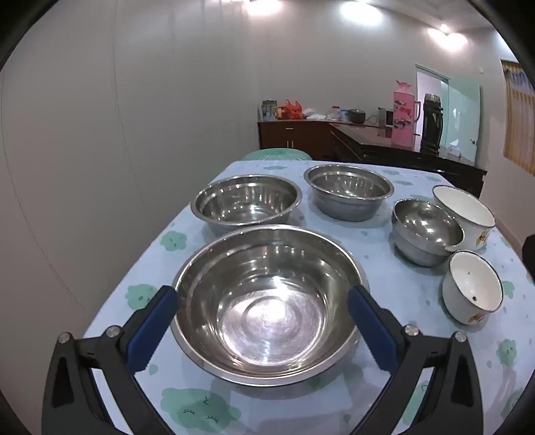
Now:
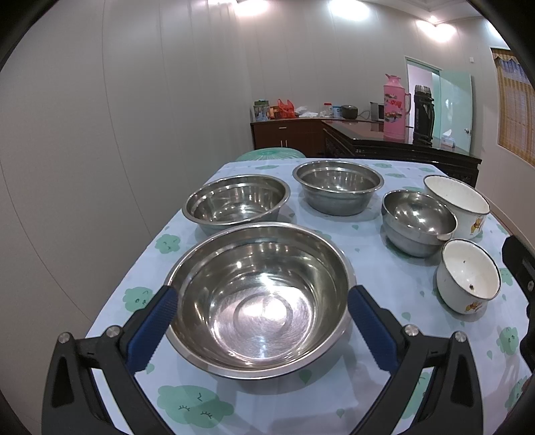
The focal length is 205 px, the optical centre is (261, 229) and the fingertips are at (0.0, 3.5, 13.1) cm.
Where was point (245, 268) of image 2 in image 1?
[258, 270]
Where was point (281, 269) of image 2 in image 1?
[294, 274]
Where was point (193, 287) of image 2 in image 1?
[202, 287]
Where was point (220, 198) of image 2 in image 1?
[230, 197]
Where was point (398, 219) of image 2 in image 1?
[407, 228]
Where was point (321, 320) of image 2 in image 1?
[331, 328]
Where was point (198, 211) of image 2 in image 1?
[207, 209]
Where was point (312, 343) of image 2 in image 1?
[321, 350]
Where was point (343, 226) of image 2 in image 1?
[353, 232]
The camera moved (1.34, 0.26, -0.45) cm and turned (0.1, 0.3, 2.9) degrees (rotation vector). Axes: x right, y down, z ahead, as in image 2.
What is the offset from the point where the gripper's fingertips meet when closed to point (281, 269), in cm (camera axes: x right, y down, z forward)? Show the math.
Match in image 1: (294, 274)
Lens distortion: too large to triangulate
Estimated depth ≈ 24.0 cm
Right of the camera = (x - centre x) × depth / focal length = (281 - 261) × 24.0 / 205 = 2.3 cm
Down from the camera = (y - centre y) × depth / focal length = (269 - 229) × 24.0 / 205 = 4.7 cm
From the fingertips = (right, down, depth) - fingertips = (2.3, 4.7, 24.0) - (0.0, 3.5, 13.1) = (2.3, 1.2, 10.9) cm
Between the fingers? no
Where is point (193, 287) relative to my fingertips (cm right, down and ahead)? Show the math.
Match in image 1: (202, 287)
Lens distortion: too large to triangulate
Estimated depth ≈ 20.6 cm
Right of the camera ≈ -7.3 cm
Down from the camera ≈ 6.3 cm
From the fingertips = (right, down, depth) - fingertips = (-7.3, 6.3, 20.6) - (0.0, 3.5, 13.1) = (-7.3, 2.8, 7.5) cm
Between the fingers? no
